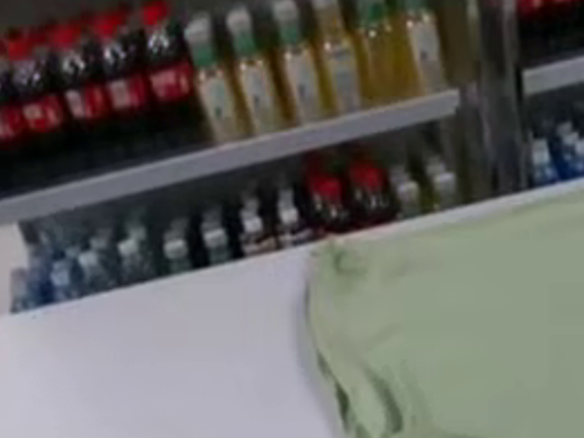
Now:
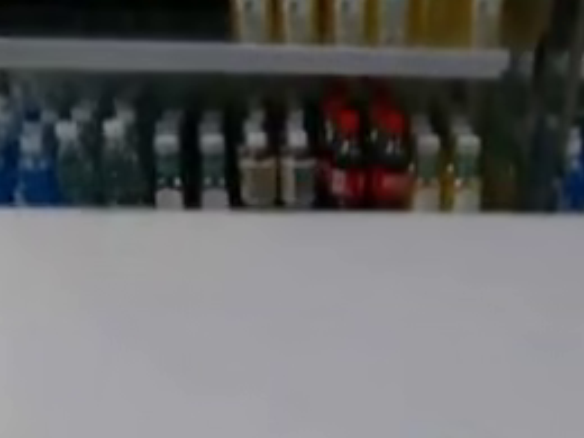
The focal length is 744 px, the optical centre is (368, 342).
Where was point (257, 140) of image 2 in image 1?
[254, 225]
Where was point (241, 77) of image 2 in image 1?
[230, 173]
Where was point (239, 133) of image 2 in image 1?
[238, 223]
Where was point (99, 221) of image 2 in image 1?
[89, 304]
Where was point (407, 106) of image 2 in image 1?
[383, 162]
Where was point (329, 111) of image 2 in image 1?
[313, 184]
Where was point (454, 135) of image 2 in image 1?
[430, 176]
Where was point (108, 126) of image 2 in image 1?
[123, 246]
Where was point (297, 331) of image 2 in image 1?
[240, 343]
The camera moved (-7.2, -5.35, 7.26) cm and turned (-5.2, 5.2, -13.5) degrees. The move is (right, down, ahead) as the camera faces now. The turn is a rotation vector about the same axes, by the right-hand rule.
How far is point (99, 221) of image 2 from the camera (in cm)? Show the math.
Same point in image 1: (89, 304)
Lens distortion: small
Without the rotation = (89, 304) rotated by (5.2, -5.2, 13.5) degrees = (31, 158)
Shift in x = 31 - 99 = -68 px
Pixels from centre = 31 - 368 = -337 px
Depth = (focal length * move right - pixels from centre * move ahead) / shift = (744 * (-7.2) - (-337) * 7.26) / (-68) = (-5356.8 - (-2446.62)) / (-68) = -2910.18 / (-68) = 42.8 cm
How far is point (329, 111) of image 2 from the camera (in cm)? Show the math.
Same point in image 1: (313, 184)
Lens distortion: small
Without the rotation = (313, 184) rotated by (5.2, -5.2, 13.5) degrees = (291, 94)
Shift in x = 291 - 329 = -38 px
Pixels from centre = 291 - 368 = -77 px
Depth = (focal length * move right - pixels from centre * move ahead) / shift = (744 * (-7.2) - (-77) * 7.26) / (-38) = (-5356.8 - (-559.02)) / (-38) = -4797.78 / (-38) = 126.3 cm
